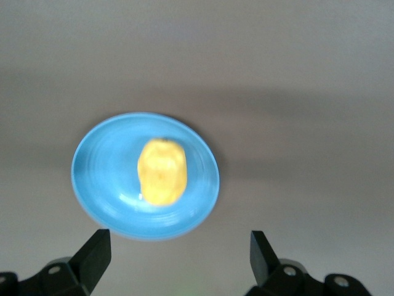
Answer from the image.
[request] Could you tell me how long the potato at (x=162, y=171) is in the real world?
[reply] 8.5 cm
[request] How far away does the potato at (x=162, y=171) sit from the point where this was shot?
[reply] 28.4 cm
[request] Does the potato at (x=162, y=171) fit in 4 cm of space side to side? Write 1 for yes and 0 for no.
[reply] 0
